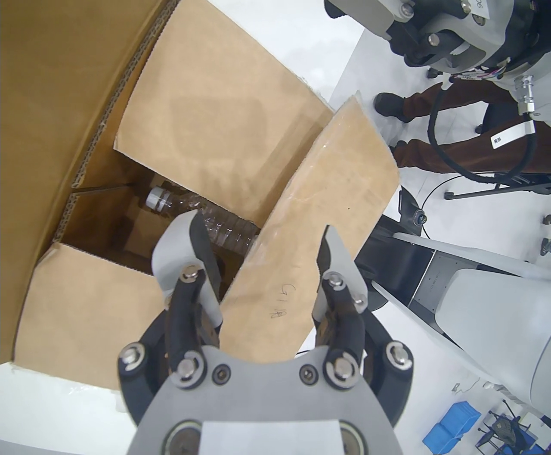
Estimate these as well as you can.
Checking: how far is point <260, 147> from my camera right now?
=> 16.7 cm.
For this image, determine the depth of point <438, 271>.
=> 65.0 cm.
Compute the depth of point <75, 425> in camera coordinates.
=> 31.1 cm.
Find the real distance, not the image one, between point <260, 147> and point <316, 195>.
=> 6.0 cm.
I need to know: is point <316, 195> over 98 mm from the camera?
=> Yes.
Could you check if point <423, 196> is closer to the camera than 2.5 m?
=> Yes.
